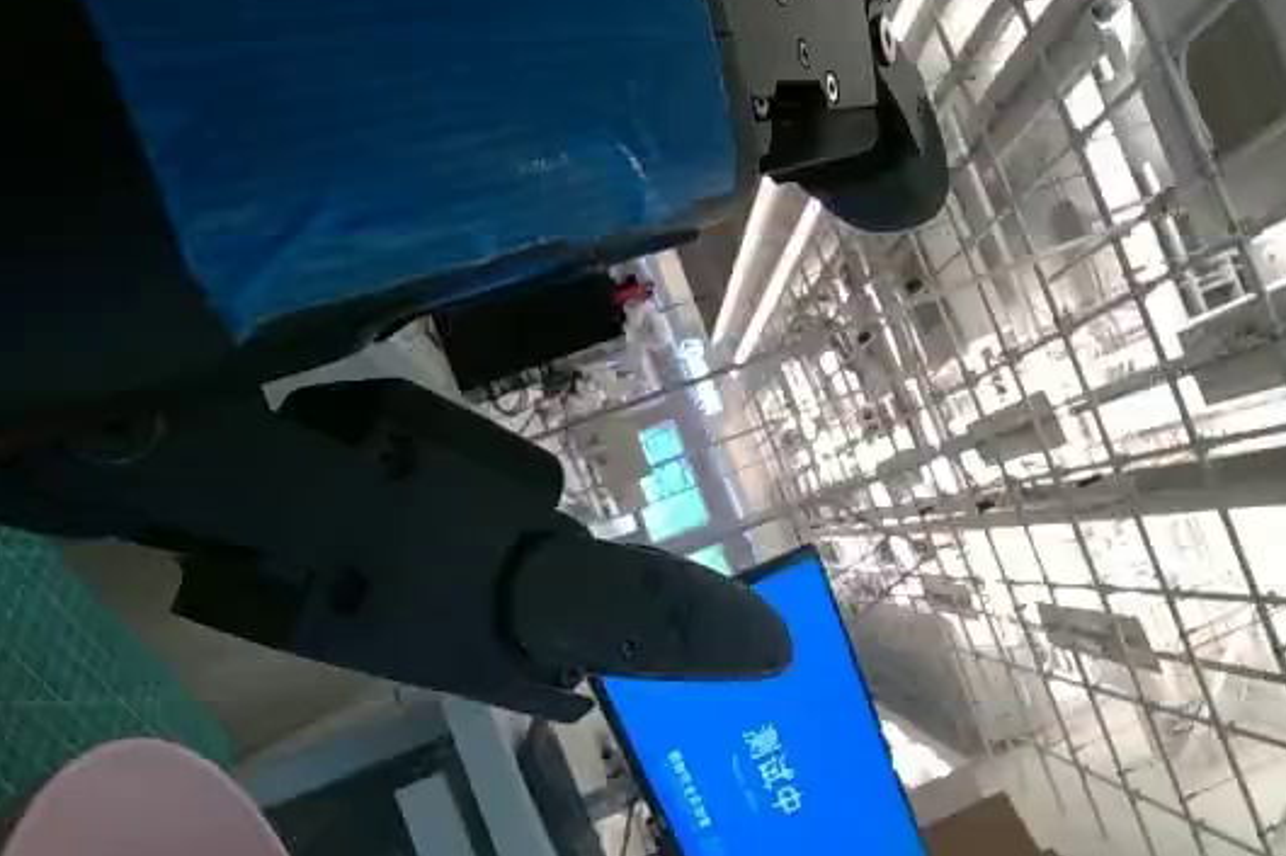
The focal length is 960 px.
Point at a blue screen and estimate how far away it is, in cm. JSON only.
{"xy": [775, 772], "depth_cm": 128.3}
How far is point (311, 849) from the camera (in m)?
1.351
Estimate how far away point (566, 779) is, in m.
1.288
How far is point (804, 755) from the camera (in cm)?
129.3
